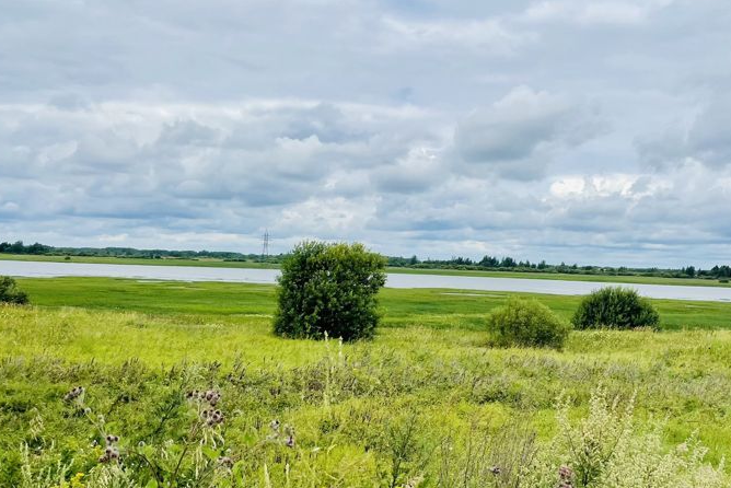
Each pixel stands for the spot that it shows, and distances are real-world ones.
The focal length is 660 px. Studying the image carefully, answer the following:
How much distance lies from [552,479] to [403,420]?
589 cm

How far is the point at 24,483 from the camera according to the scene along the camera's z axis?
11.8 feet

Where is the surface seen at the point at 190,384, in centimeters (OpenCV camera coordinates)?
(-195, 158, 761)

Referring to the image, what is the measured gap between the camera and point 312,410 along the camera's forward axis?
38.0ft

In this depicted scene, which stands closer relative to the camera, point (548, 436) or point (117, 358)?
point (548, 436)

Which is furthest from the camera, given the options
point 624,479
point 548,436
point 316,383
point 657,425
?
point 316,383

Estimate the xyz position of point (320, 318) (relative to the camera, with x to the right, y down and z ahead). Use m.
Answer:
(-1.60, 2.69, 23.87)

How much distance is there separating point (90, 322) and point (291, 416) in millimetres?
15110

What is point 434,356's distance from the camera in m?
18.9

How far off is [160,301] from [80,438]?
40626 mm

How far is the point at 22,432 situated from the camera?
9.22 metres

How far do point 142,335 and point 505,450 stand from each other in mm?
16021

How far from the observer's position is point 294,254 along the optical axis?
24.6 metres

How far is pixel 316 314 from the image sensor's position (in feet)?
77.6

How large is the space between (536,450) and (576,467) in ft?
3.61

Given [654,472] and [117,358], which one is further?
[117,358]

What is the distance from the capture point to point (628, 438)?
5.31 metres

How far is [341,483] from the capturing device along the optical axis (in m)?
5.67

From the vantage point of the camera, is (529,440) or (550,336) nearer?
(529,440)

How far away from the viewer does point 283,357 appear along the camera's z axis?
17600 millimetres

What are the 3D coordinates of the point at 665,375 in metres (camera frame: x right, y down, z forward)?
(8.47, 3.73, 18.20)

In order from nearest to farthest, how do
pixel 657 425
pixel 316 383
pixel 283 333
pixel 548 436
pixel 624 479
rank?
pixel 624 479
pixel 657 425
pixel 548 436
pixel 316 383
pixel 283 333

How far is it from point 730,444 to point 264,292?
5696cm
